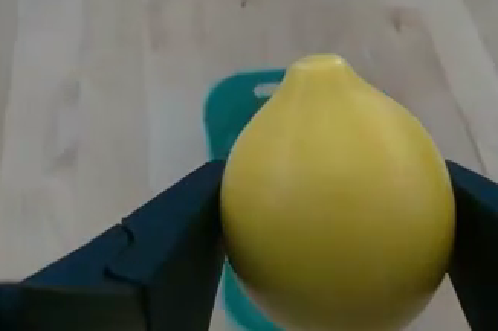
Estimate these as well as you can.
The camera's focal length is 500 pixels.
Measured from the camera, the yellow lemon is 82 millimeters away.
